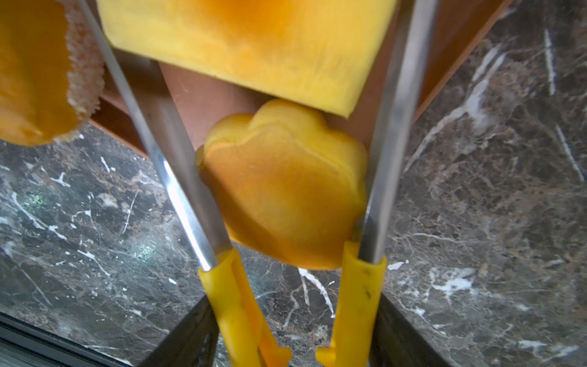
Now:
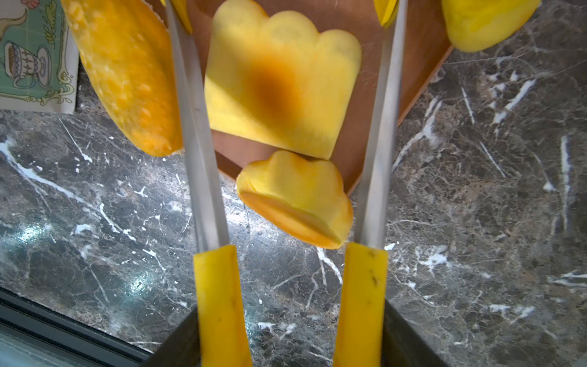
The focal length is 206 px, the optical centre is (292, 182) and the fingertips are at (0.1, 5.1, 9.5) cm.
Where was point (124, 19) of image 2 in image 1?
out of view
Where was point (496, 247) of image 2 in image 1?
[545, 275]
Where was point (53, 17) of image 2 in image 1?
out of view
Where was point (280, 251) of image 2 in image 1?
[249, 262]
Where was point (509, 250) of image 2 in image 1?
[563, 280]
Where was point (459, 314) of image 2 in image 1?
[476, 347]
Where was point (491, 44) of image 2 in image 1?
out of view
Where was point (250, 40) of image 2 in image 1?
out of view
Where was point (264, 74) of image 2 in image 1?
out of view
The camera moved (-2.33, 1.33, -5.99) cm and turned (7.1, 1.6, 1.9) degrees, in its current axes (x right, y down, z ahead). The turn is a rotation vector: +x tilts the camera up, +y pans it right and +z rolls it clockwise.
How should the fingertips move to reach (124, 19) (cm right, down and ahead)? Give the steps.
Same point in image 1: out of view, so can't triangulate
Depth by eye ~ 12.0 cm
Right of the camera ~ -9.9 cm
Down from the camera ~ -8.9 cm
From the fingertips = (right, down, depth) - fingertips = (-9.9, -8.9, 12.0) - (0.1, 5.1, 9.5) = (-10.0, -14.0, 2.5) cm
Between the fingers? no
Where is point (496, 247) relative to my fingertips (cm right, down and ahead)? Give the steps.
Same point in image 1: (545, 275)
Lens distortion: small
With the camera's turn undone = (545, 275) rotated by (-7.1, -1.6, -1.9) degrees = (550, 295)
Shift in x = 550 - 496 = 54 px
Pixels from centre = 550 - 292 = 258 px
Depth = (focal length * move right - pixels from centre * move ahead) / shift = (206 * (-2.33) - 258 * (-5.99)) / 54 = (-479.98 - (-1545.42)) / 54 = 1065.44 / 54 = 19.7 cm
Right of the camera ~ 19.6 cm
Down from the camera ~ 5.9 cm
From the fingertips = (right, down, depth) - fingertips = (19.6, 5.9, 19.7) - (0.1, 5.1, 9.5) = (19.5, 0.8, 10.2) cm
Between the fingers? no
